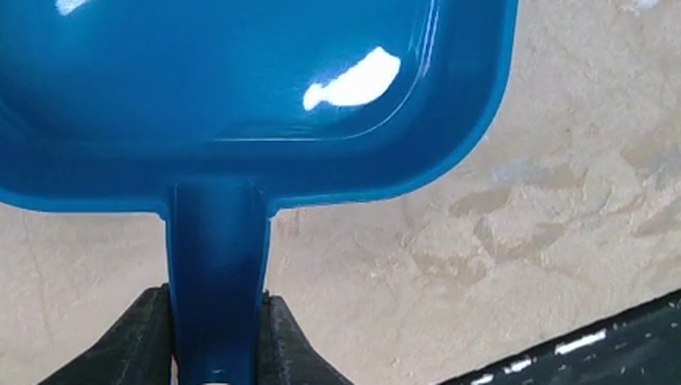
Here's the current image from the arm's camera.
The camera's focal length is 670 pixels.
distance camera to the spot at column 215, row 87 - 5.7 in
distance camera to the spot at column 296, row 306 - 8.9 in
distance camera to the spot at column 41, row 109 - 5.3 in
distance camera to the spot at column 663, row 102 - 8.3 in
distance camera to the spot at column 324, row 330 - 9.2 in
distance camera to the spot at column 353, row 36 - 5.9 in
the spot at column 401, row 228 distance from viewpoint - 8.6 in
straight-line distance the spot at column 353, row 36 to the spot at column 401, row 228 - 3.3 in
